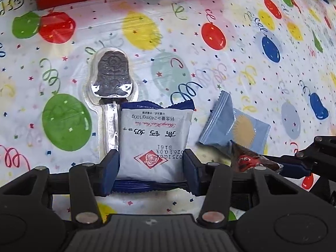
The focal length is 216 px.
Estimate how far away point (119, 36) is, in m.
0.222
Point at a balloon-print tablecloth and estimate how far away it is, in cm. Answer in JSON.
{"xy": [210, 6], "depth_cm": 28.0}
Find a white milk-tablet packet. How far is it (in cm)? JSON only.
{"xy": [154, 137], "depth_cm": 15.5}
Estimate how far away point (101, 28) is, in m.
0.220
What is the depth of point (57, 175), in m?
0.095
